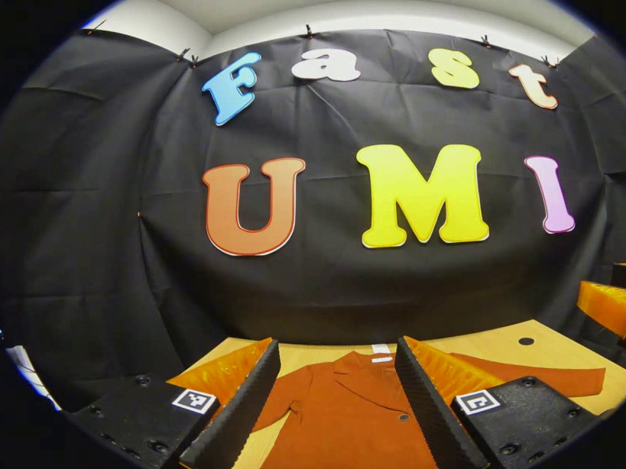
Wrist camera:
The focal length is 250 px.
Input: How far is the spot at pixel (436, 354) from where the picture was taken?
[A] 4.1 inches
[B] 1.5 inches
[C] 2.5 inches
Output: [A] 4.1 inches
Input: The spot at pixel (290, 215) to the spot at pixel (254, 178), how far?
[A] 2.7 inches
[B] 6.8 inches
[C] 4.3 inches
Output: [B] 6.8 inches
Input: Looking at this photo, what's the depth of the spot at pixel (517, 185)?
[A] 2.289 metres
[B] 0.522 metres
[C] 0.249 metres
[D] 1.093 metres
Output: [B] 0.522 metres
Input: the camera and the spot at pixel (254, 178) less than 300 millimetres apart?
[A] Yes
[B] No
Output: [B] No
